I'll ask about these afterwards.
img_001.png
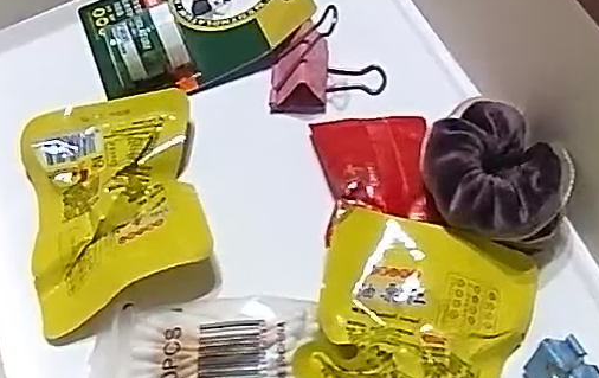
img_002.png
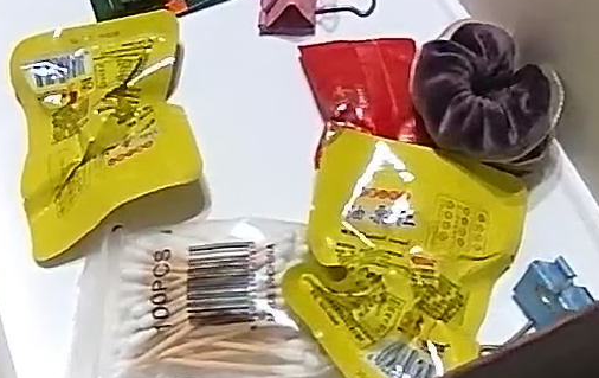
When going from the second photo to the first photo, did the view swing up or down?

Up.

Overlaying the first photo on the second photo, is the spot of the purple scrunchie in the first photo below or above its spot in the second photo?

Below.

